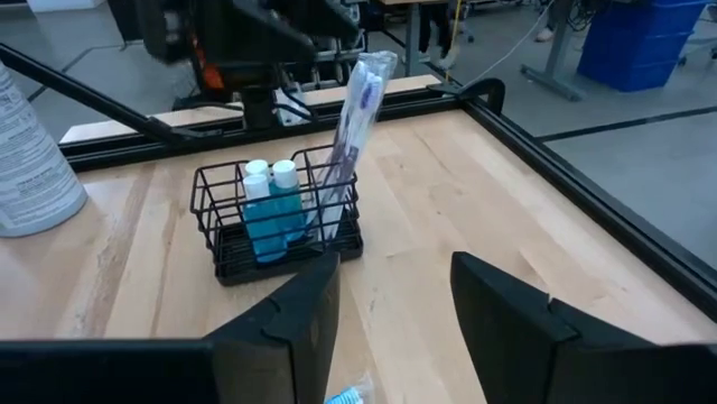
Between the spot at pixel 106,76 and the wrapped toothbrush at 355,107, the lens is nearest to the wrapped toothbrush at 355,107.
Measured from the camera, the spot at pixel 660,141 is 212 centimeters away.
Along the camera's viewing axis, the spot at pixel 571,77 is 294 centimeters out.
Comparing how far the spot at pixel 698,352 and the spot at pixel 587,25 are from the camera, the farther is the spot at pixel 587,25.
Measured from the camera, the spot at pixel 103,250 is 42 centimeters away.
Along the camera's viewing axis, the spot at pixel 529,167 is 52 centimeters out.
